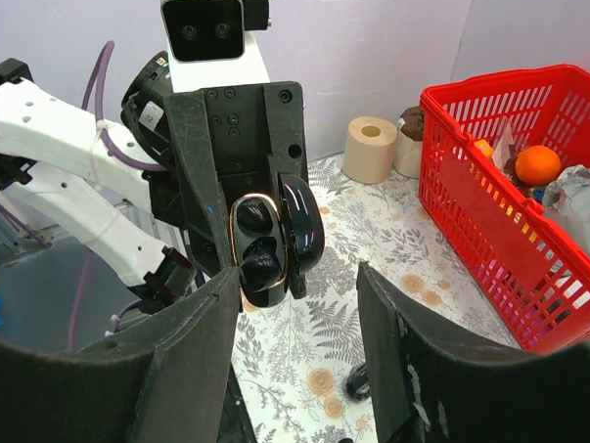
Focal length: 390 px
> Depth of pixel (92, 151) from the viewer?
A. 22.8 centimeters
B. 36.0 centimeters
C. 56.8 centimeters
B
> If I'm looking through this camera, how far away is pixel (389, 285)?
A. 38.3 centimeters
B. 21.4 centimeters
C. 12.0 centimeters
C
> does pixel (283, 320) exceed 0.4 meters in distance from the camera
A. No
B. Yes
B
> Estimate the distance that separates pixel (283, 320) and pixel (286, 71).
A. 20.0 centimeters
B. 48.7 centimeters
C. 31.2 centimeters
B
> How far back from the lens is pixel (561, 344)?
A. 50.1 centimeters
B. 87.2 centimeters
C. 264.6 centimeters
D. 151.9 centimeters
A
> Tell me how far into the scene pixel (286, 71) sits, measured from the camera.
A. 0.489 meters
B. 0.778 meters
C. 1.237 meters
B
